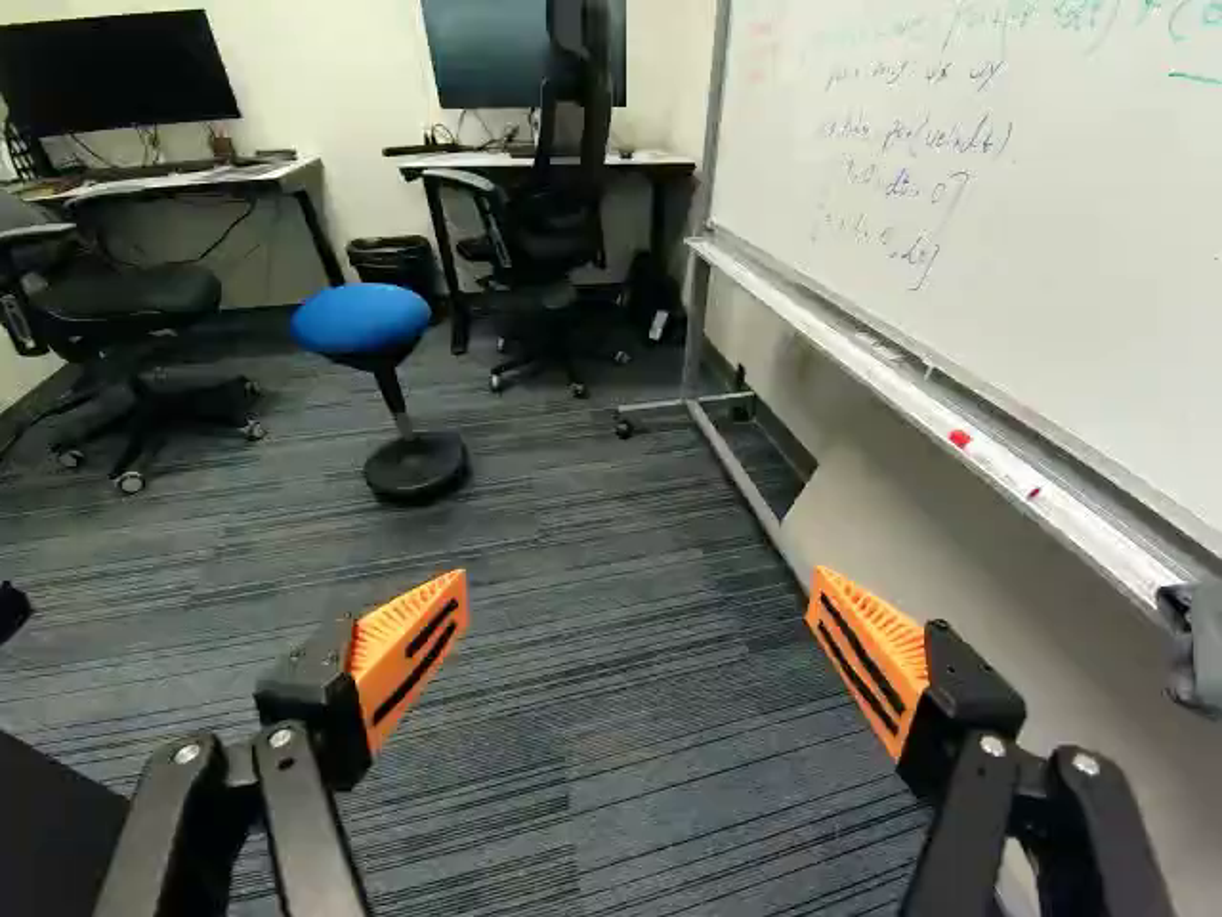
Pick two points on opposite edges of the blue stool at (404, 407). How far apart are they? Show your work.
Real span ~ 60.9 cm
Opposite edges: (343, 287), (446, 490)
Span in pixels = sqrt((446 - 343)**2 + (490 - 287)**2) = 228 px
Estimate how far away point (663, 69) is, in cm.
216.3
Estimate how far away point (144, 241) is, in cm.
212.4
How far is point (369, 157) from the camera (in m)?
2.133
